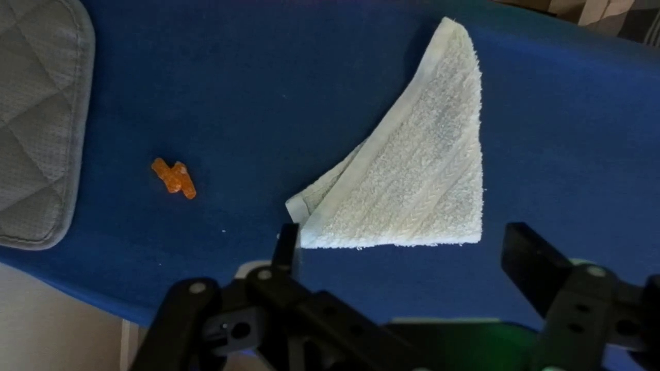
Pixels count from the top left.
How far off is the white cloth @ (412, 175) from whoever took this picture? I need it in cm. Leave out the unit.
30.4
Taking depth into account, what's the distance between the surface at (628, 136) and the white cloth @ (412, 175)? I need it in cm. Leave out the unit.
18.5
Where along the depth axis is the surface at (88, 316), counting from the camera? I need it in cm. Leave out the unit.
106.3
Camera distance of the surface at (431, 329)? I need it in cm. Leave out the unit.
9.3
